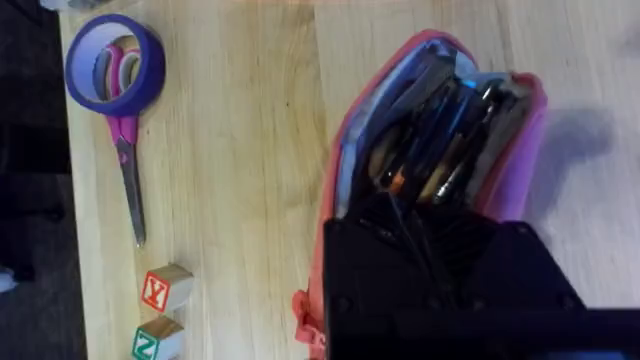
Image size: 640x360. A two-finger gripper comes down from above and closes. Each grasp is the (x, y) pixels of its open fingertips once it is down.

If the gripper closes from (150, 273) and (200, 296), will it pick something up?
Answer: Yes

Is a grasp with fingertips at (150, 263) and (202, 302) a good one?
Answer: Yes

